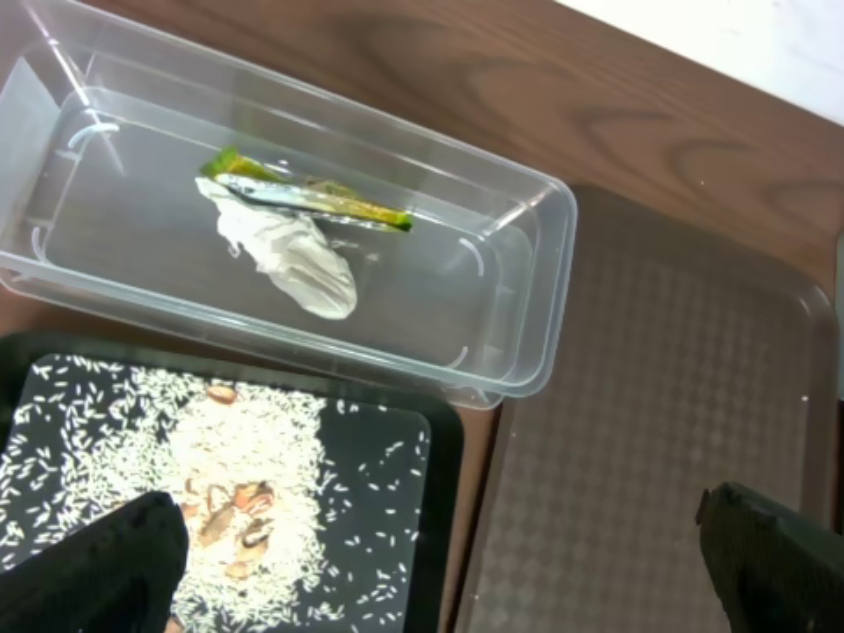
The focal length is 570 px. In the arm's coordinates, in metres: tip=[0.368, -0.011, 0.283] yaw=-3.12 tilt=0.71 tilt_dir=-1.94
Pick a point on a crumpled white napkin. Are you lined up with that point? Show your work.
Crumpled white napkin: at (287, 261)
Going straight down, the gripper lands at: (292, 451)
Error right in the image ≈ -0.012 m
Error up in the image ≈ 0.116 m
Image right, in the arm's axes = (cos(yaw), sin(yaw)) = (cos(-3.12), sin(-3.12)) = (-1.000, -0.022)
Image up, in the arm's axes = (-sin(yaw), cos(yaw)) = (0.022, -1.000)
Move = error right × image right + error up × image up = -0.012 × (-1.000, -0.022) + 0.116 × (0.022, -1.000) = (0.015, -0.116) m
Target = tip + move = (0.368, -0.011) + (0.015, -0.116) = (0.383, -0.127) m
Distance to move = √(0.015² + (-0.116)²) = 0.117 m
Lined up (within 0.02 m)? 0.117 ≥ 0.02, so no
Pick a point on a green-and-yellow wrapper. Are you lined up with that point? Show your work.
Green-and-yellow wrapper: at (305, 199)
Going straight down, the gripper lands at: (292, 451)
Error right in the image ≈ -0.005 m, after correcting for the viewing angle (in raw pixels, the point is right of the landing spot)
Error up in the image ≈ 0.154 m
Image right, in the arm's axes = (cos(yaw), sin(yaw)) = (cos(-3.12), sin(-3.12)) = (-1.000, -0.022)
Image up, in the arm's axes = (-sin(yaw), cos(yaw)) = (0.022, -1.000)
Move = error right × image right + error up × image up = -0.005 × (-1.000, -0.022) + 0.154 × (0.022, -1.000) = (0.008, -0.154) m
Target = tip + move = (0.368, -0.011) + (0.008, -0.154) = (0.376, -0.165) m
Distance to move = √(0.008² + (-0.154)²) = 0.154 m
Lined up (within 0.02 m)? 0.154 ≥ 0.02, so no
